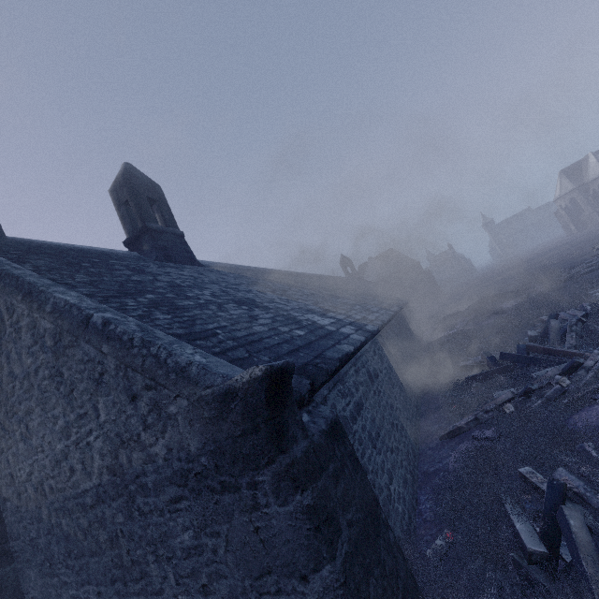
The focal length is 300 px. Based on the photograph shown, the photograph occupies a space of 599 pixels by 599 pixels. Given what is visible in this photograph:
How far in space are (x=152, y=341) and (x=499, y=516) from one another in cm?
480

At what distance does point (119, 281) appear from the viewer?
6117mm

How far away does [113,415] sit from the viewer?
10.5 ft

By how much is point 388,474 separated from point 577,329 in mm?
7277

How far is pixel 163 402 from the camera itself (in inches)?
112

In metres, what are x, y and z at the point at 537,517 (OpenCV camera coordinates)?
(2.91, 2.66, 3.66)

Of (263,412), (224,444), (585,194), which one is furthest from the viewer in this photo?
(585,194)

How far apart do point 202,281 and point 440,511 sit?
291 inches

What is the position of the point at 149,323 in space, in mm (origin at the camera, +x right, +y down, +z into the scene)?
(-2118, 336, 4223)

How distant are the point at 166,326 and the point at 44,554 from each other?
3.50 meters

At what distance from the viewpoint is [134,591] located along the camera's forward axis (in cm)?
326

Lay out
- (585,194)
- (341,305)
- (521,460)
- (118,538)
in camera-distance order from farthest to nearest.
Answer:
(585,194) > (341,305) > (521,460) > (118,538)

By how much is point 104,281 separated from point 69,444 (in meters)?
3.21

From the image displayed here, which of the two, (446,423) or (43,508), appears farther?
(446,423)

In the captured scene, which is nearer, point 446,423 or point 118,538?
point 118,538

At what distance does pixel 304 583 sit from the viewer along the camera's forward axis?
226cm

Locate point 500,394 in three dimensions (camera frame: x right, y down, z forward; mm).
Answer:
(4551, 2153, 6789)

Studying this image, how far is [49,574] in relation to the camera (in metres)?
4.09

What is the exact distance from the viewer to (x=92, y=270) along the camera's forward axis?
6457 mm

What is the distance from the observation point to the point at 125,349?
10.1ft

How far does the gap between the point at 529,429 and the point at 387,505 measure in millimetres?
2936

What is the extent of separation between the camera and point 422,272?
5122 cm

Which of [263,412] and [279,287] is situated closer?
[263,412]
